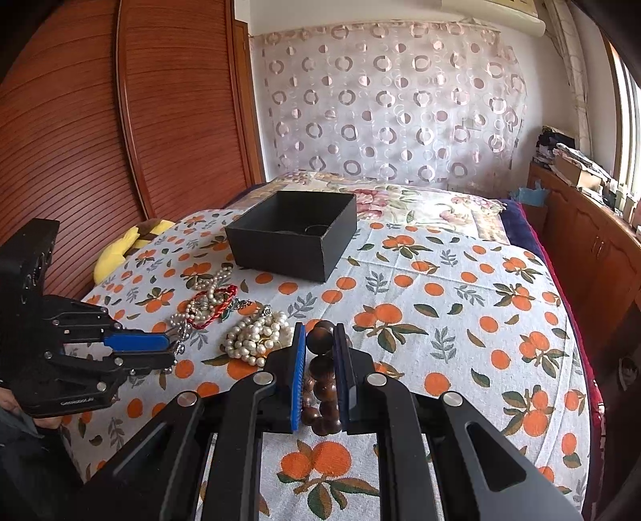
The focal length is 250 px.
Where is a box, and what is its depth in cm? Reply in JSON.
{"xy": [317, 217], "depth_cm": 36.2}
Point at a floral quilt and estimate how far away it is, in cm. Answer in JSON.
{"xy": [446, 310], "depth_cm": 21.7}
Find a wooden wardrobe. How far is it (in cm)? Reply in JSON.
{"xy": [156, 124], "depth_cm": 72.2}
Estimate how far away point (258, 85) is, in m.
1.83
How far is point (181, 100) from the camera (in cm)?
78.8
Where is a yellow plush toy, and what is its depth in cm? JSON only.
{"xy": [136, 237], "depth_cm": 55.7}
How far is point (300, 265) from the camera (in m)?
0.26
